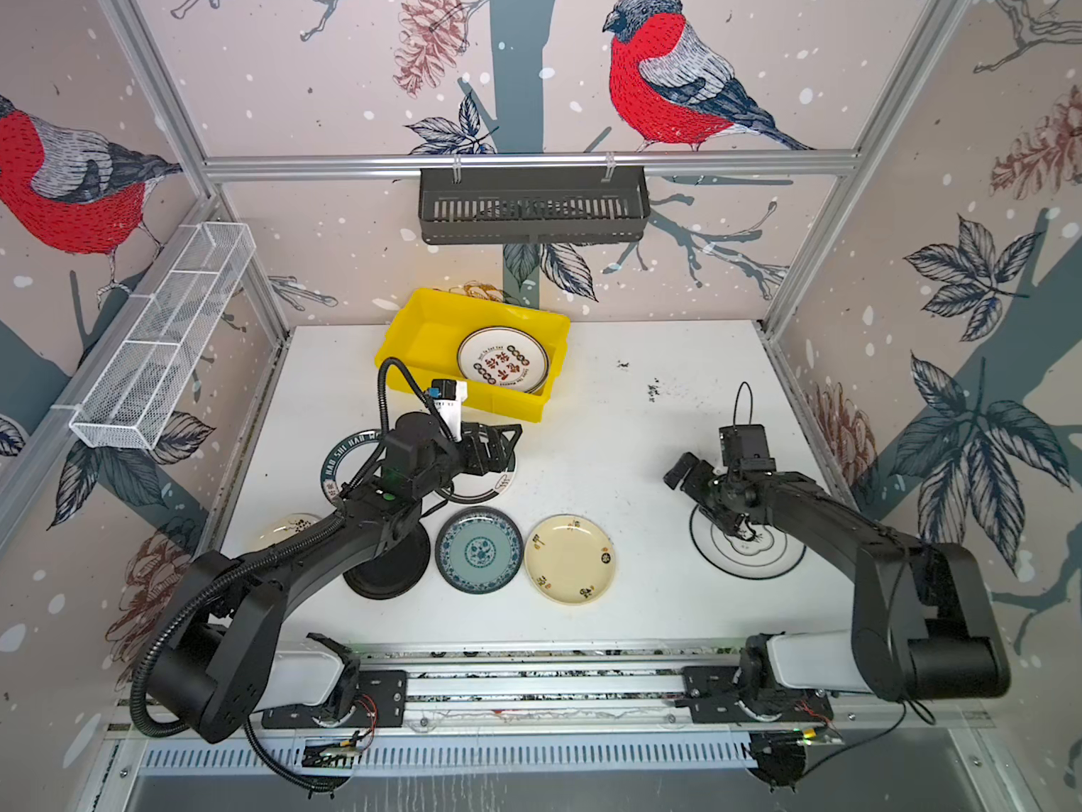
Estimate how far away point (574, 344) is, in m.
1.224
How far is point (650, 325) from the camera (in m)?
1.279
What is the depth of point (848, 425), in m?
1.013
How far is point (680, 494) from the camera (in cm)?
95.6
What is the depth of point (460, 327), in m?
1.224
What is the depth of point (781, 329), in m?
1.268
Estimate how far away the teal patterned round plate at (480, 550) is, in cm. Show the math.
Real size ≈ 14.7 cm
Edge pixels: (449, 581), (511, 519)
Size in pixels = √((511 − 449)² + (581 − 519)²) = 88 px
Focal length ≈ 520 px
Distance = focal length × real size / size in pixels = 520 × 14.7 / 88 = 86.9 cm
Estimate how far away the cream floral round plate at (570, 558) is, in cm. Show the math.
Real size ≈ 15.8 cm
Edge pixels: (537, 591), (602, 526)
Size in pixels = √((602 − 537)² + (591 − 526)²) = 92 px
Distance = focal length × real size / size in pixels = 520 × 15.8 / 92 = 89.3 cm
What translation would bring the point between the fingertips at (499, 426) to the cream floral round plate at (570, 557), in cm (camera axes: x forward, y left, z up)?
3.2, -12.2, -22.5
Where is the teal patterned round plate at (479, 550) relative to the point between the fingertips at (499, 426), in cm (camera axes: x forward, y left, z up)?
4.6, 3.3, -21.8
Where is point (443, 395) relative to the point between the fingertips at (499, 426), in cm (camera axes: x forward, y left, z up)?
-9.2, 8.0, 5.5
